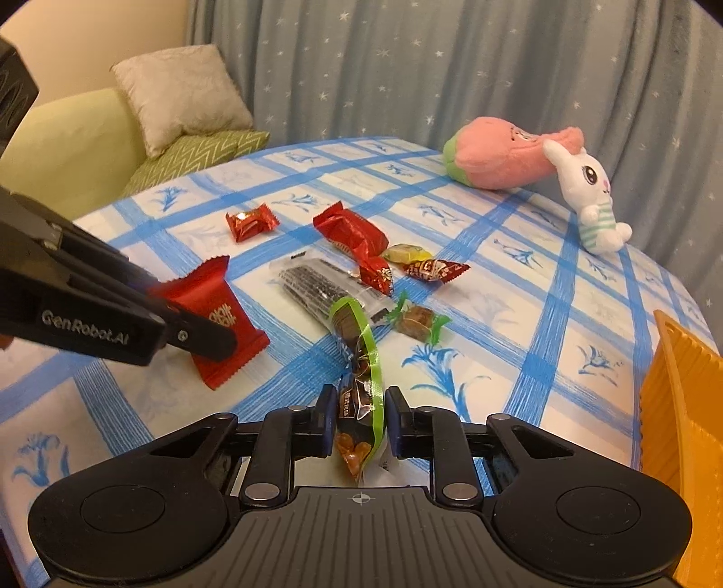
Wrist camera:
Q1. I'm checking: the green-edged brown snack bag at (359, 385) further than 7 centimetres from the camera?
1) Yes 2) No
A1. 1)

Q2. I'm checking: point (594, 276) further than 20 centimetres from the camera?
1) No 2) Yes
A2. 2)

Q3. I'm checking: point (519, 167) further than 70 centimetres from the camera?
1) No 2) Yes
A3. 1)

